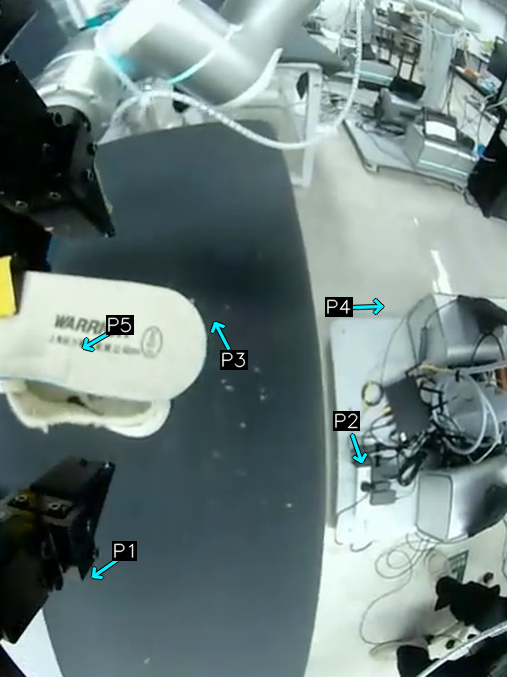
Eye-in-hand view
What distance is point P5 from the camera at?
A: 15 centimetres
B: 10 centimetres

A

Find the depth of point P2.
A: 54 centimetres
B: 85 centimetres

B

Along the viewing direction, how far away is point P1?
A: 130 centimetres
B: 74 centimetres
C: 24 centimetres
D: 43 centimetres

C

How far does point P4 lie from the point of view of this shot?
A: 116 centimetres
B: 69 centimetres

A

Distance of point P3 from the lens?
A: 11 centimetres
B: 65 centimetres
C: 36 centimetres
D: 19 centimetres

C

